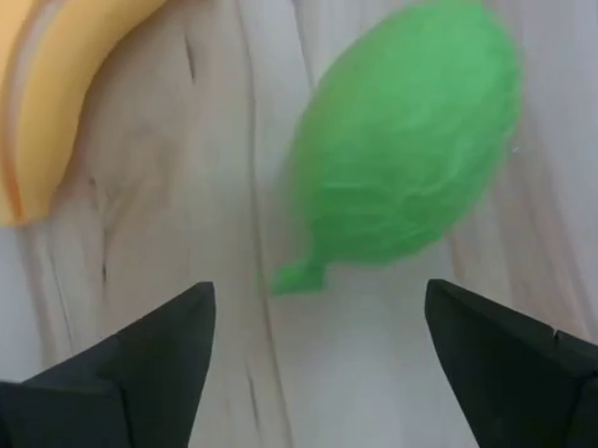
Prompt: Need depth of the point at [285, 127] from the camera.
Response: Roughly 0.127 m from the viewpoint.

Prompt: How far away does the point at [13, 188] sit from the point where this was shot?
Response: Its depth is about 0.100 m.

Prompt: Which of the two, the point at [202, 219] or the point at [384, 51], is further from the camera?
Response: That's the point at [202, 219].

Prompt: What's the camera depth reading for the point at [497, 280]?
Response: Close to 0.131 m.

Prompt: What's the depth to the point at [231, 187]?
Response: Its depth is about 0.126 m.

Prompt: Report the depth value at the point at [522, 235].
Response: 0.132 m or so.

